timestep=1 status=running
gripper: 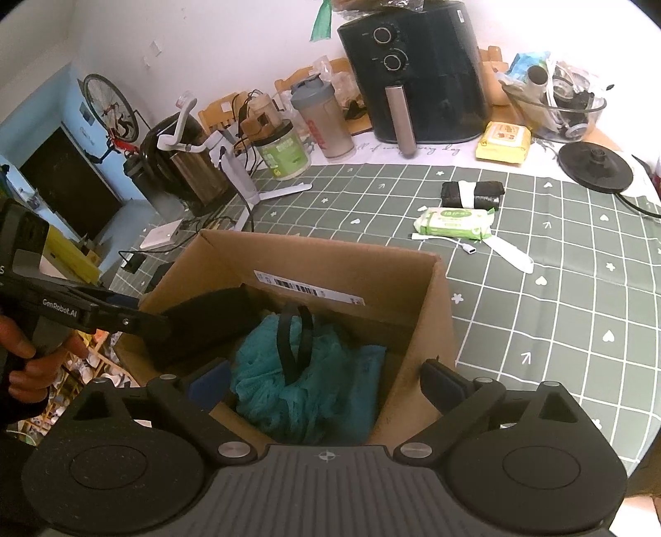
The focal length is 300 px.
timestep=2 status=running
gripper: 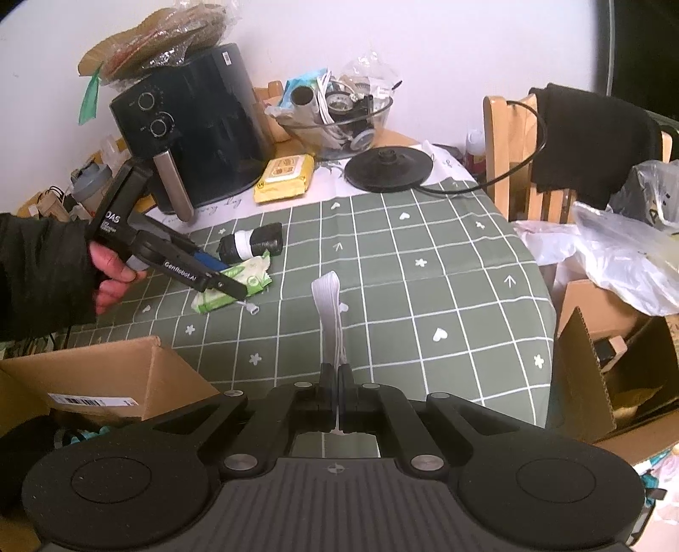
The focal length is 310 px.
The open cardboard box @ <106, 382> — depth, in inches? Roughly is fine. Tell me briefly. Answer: It's roughly 7 inches from the lens.
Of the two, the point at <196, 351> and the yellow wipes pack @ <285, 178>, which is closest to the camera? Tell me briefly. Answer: The nearer one is the point at <196, 351>.
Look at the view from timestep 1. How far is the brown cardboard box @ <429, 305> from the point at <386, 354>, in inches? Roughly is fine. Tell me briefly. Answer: They're about 6 inches apart.
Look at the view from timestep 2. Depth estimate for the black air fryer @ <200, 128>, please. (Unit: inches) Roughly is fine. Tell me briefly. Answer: Maybe 18 inches.
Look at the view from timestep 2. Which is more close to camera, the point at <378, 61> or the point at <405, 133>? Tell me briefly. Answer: Looks like the point at <378, 61>.
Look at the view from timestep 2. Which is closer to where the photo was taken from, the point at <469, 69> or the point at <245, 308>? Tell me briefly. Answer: Should be the point at <245, 308>.
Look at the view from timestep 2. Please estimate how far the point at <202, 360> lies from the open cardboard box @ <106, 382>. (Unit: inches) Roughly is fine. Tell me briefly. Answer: It comes to 7 inches.
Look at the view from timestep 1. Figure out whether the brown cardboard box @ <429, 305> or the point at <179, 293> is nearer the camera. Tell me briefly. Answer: Looks like the brown cardboard box @ <429, 305>.
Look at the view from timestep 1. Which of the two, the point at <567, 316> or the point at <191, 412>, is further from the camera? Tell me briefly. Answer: Probably the point at <567, 316>.
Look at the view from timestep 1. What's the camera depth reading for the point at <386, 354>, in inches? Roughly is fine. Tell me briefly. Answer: The camera is 11 inches from the point at <386, 354>.
